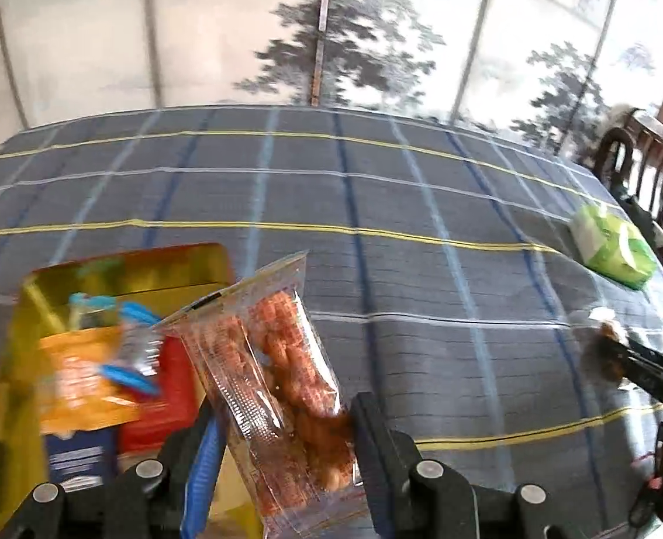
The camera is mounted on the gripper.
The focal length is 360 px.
Depth check: is point [282, 348] in front of point [193, 223] from the camera's point of view?
yes

Point [590, 225] is further than point [497, 373] by how much, in cm? Just the number.
13

As seen in the photo, which lies farther from the camera: point [285, 240] or point [510, 128]?
point [510, 128]

Point [57, 472] is how far from the camera, in cm? Just the number.
15

how far point [510, 128] from point [282, 348]
Report lengths in cm. Just the number.
139

Distance between point [57, 472] and point [285, 240] please
Report lengths in cm. Just the number.
28

